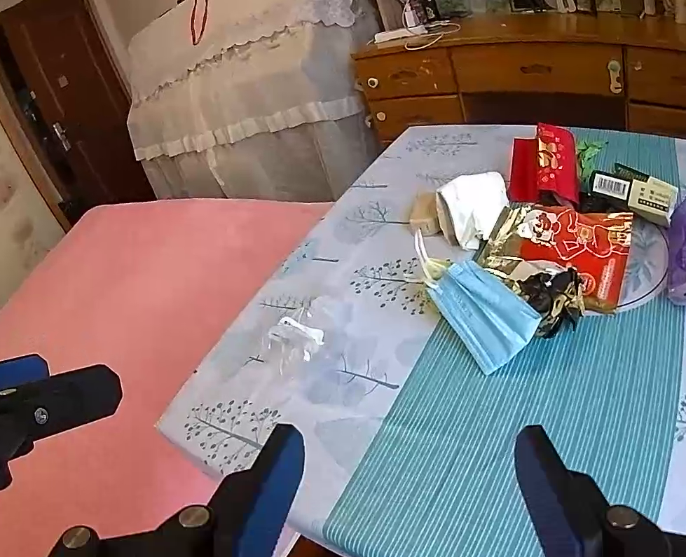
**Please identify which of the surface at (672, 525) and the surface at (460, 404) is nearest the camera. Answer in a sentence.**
Out of the surface at (672, 525) and the surface at (460, 404), closest to the camera is the surface at (672, 525).

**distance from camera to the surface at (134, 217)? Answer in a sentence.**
The range from the camera to the surface at (134, 217) is 4.6 ft.

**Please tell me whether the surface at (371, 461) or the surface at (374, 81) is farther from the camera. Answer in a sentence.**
Of the surface at (371, 461) and the surface at (374, 81), the one sitting further away is the surface at (374, 81).

